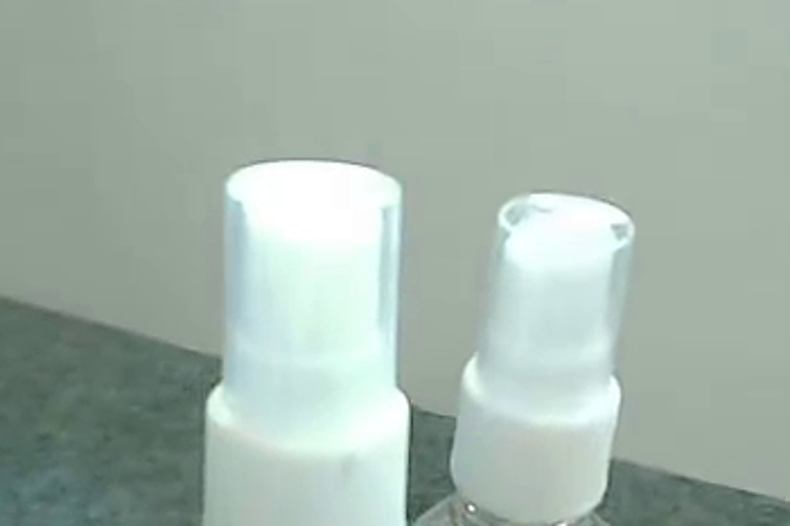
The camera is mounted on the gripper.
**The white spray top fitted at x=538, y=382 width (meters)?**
About 0.018 m

